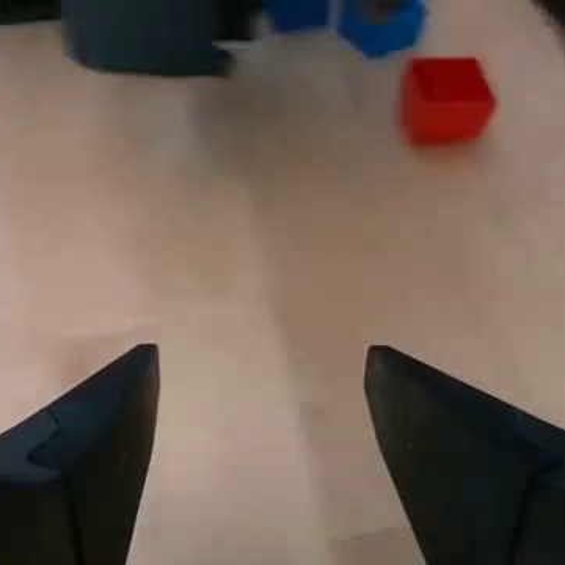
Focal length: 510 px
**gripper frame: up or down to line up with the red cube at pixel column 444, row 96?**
up

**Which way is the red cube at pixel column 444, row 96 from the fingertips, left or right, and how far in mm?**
86mm right

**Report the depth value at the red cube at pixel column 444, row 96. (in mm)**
213mm

